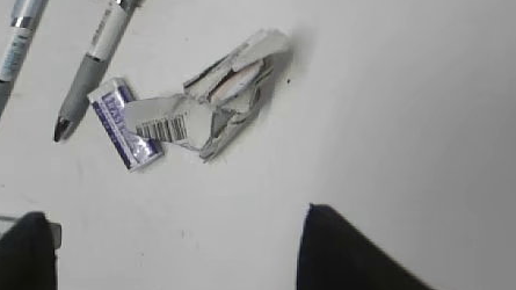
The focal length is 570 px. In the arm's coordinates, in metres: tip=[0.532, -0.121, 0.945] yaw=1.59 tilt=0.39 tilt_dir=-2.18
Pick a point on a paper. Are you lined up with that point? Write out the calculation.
Paper: at (232, 92)
Spot straight below the gripper: (282, 118)
Offset right in the image ≈ -0.024 m
Offset up in the image ≈ 0.013 m
Image right, in the arm's axes = (cos(yaw), sin(yaw)) = (cos(1.59), sin(1.59)) = (-0.019, 1.000)
Image up, in the arm's axes = (-sin(yaw), cos(yaw)) = (-1.000, -0.019)
Move = offset right * image right + offset up * image up = -0.024 * (-0.019, 1.000) + 0.013 * (-1.000, -0.019) = (-0.013, -0.024) m
Goal = tip + move = (0.532, -0.121) + (-0.013, -0.024) = (0.519, -0.145) m
Length of the move = sqrt((-0.013)^2 + (-0.024)^2) = 0.027 m
Lined up (within 0.02 m)? 0.027 >= 0.02, so no
